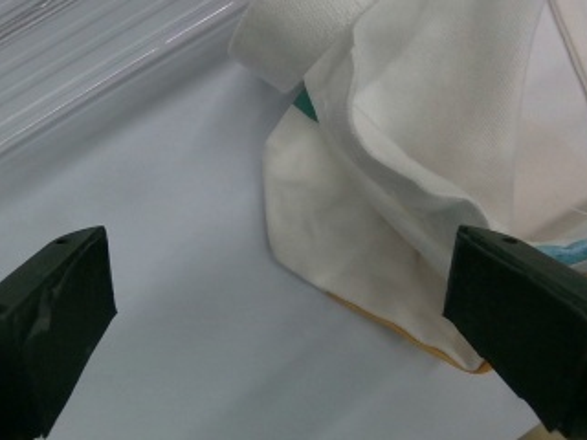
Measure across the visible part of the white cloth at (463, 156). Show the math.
Actual size ≈ 17.6 cm
Edges: (304, 278), (576, 72)
Size in pixels = sqrt((576 - 304)^2 + (278 - 72)^2) = 341 px
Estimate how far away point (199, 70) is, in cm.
18.4
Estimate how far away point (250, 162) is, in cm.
18.8
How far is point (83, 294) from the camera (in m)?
0.082
